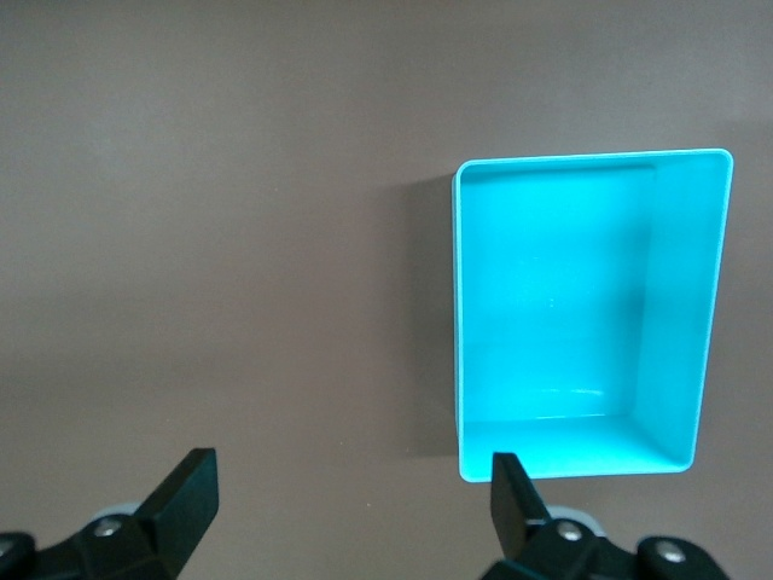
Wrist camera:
Sideways adjustment for the bin located at [676, 314]? Report lengths in cm.
right 31.0cm

The bin located at [676, 314]: how far in front of the fingers, along the direction the hand points? Report lengths in cm.
31.4cm

